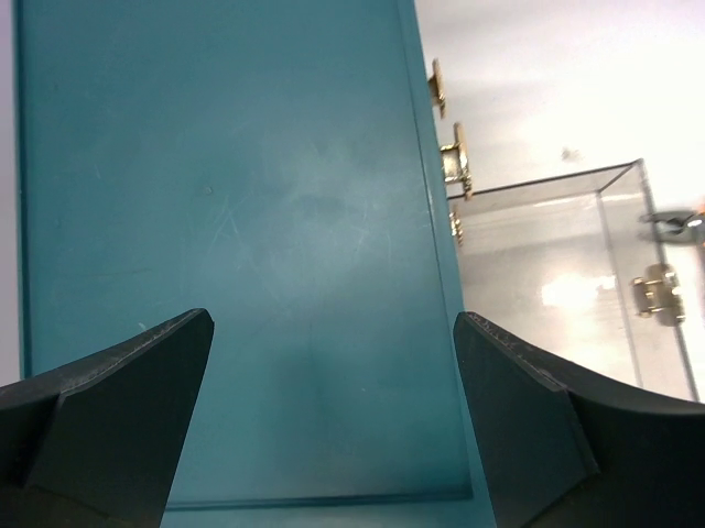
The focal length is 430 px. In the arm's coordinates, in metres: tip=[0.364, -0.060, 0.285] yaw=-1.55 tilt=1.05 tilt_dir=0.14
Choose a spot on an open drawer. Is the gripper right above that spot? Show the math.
Open drawer: pixel (573, 275)
Where the gripper would land: (356, 323)
Offset right in the picture ≈ 0.152 m
Offset up in the picture ≈ 0.047 m
Picture right, in the arm's axes = (cos(yaw), sin(yaw)) = (cos(-1.55), sin(-1.55)) = (0.021, -1.000)
Picture up, in the arm's axes = (-sin(yaw), cos(yaw)) = (1.000, 0.021)
Move = offset right * picture right + offset up * picture up = 0.152 * (0.021, -1.000) + 0.047 * (1.000, 0.021) = (0.050, -0.151) m
New position = tip + move = (0.364, -0.060) + (0.050, -0.151) = (0.414, -0.211) m
Distance to move = sqrt(0.050^2 + (-0.151)^2) = 0.159 m
Lined up (within 0.02 m)? 0.159 >= 0.02, so no
